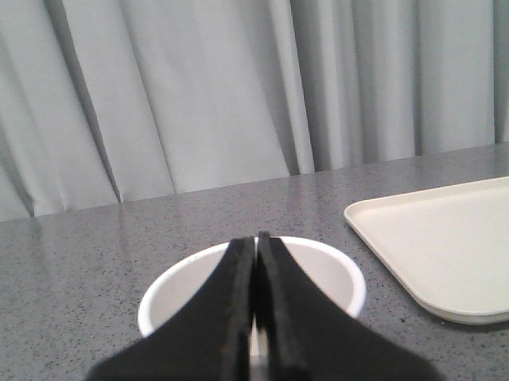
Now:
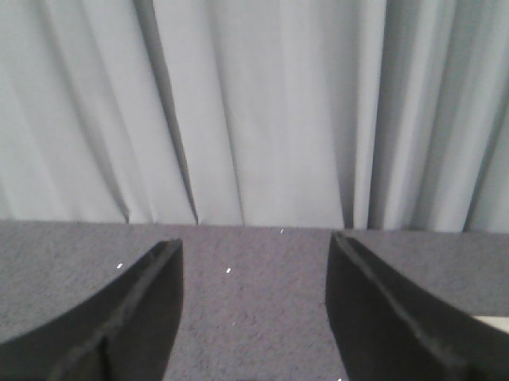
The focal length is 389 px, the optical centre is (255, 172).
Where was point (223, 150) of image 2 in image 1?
[136, 93]
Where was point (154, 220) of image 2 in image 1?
[66, 207]
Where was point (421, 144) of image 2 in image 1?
[346, 63]
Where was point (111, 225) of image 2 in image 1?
[12, 223]
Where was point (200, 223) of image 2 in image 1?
[123, 200]
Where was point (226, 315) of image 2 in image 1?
[151, 252]
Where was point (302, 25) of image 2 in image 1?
out of view
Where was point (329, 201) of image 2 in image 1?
[266, 143]
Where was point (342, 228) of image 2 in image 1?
[288, 178]
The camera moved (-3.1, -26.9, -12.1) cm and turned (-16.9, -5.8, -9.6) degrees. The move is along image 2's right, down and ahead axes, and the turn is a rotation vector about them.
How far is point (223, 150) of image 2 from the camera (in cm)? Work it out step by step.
In image 1: (136, 93)
Lens distortion: small
With the camera's turn undone = (136, 93) rotated by (16.9, 5.8, 9.6) degrees = (193, -52)
Disparity in y = -52 − 150 = -202 px
Pixels from centre = -52 − 172 = -224 px
Depth = (focal length × move down − pixels from centre × move ahead) / disparity = (389 × (-26.9) − (-224) × (-12.1)) / (-202) = (-10464.1 − 2710.4) / (-202) = -13174.5 / (-202) = 65.2 cm
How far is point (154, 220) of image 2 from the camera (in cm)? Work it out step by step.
In image 1: (66, 207)
Lens distortion: small
With the camera's turn undone = (66, 207) rotated by (16.9, 5.8, 9.6) degrees = (115, 64)
Disparity in y = 64 − 220 = -156 px
Pixels from centre = 64 − 172 = -108 px
Depth = (focal length × move down − pixels from centre × move ahead) / disparity = (389 × (-26.9) − (-108) × (-12.1)) / (-156) = (-10464.1 − 1306.8) / (-156) = -11770.9 / (-156) = 75.5 cm
